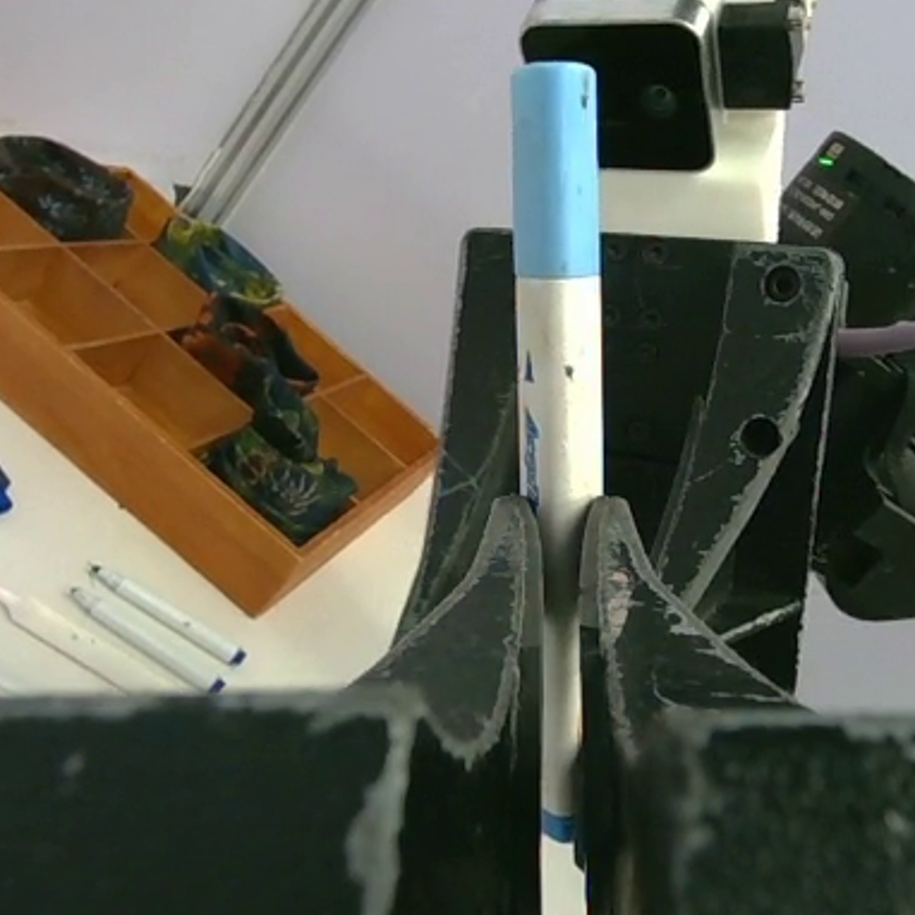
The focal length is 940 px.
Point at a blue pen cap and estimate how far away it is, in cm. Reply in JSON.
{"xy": [554, 99], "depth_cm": 12.3}
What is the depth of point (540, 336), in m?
0.133
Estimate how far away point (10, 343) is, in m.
0.501
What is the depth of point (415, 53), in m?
0.865
